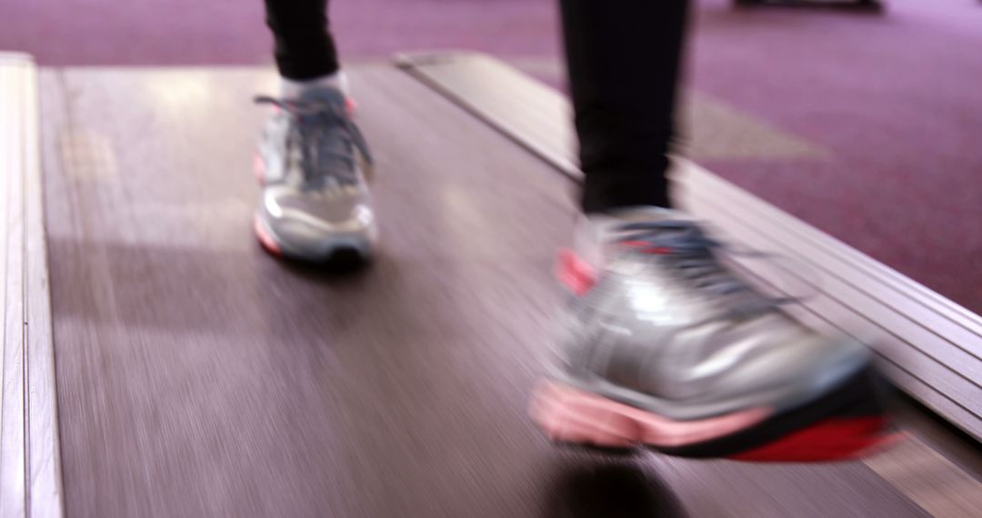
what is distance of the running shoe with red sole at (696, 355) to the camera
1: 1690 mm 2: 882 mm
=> 2
